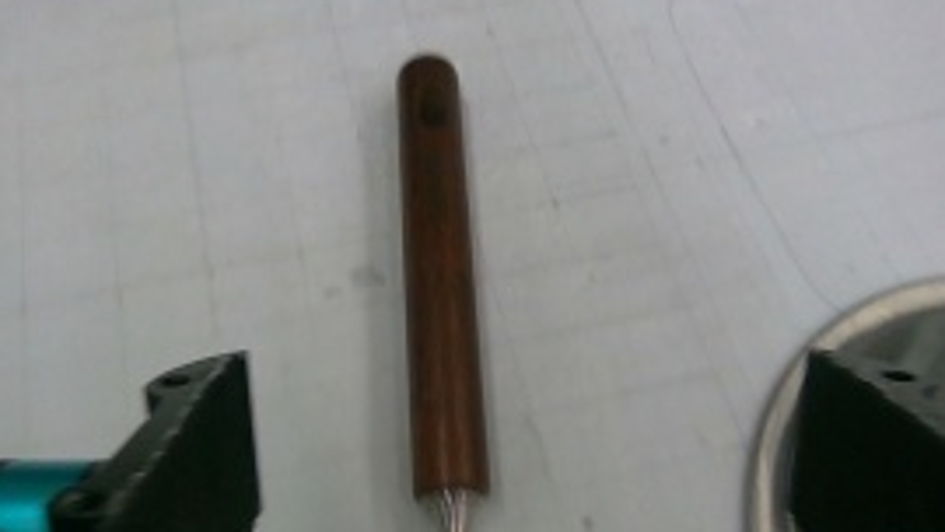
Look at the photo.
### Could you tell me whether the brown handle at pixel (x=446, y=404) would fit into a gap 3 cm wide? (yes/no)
yes

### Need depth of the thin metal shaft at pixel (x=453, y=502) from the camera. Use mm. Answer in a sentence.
From where the picture was taken, the thin metal shaft at pixel (x=453, y=502) is about 166 mm away.

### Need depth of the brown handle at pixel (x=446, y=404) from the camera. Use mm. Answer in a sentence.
From where the picture was taken, the brown handle at pixel (x=446, y=404) is about 167 mm away.

